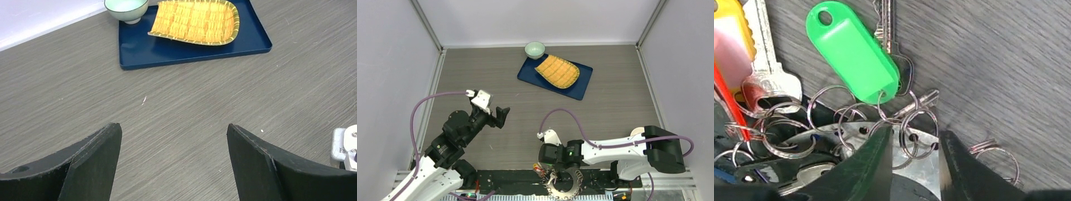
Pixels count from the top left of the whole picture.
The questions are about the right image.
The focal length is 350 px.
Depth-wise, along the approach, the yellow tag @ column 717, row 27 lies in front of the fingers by 27mm.
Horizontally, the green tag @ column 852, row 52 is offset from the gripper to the left.
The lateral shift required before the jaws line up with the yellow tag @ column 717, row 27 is 79mm to the left.
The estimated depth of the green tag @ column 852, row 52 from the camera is 143mm.
